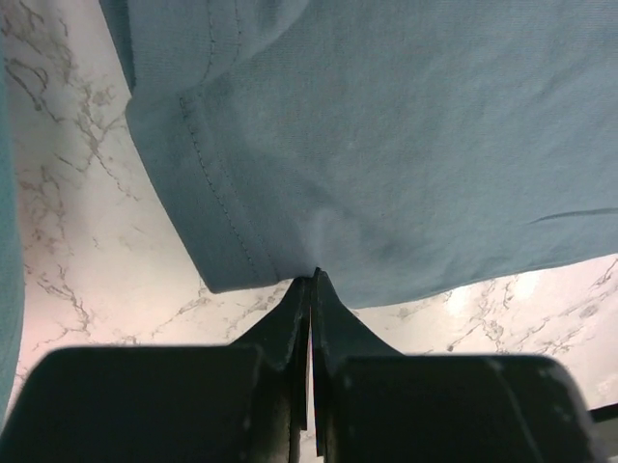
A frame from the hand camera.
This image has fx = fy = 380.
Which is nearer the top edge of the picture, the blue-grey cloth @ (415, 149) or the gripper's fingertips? The blue-grey cloth @ (415, 149) is closer to the top edge than the gripper's fingertips.
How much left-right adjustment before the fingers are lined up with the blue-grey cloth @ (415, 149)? About 3.9 centimeters right.
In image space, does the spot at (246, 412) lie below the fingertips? Yes.
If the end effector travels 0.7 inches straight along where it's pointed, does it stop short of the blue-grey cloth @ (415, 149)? Yes.
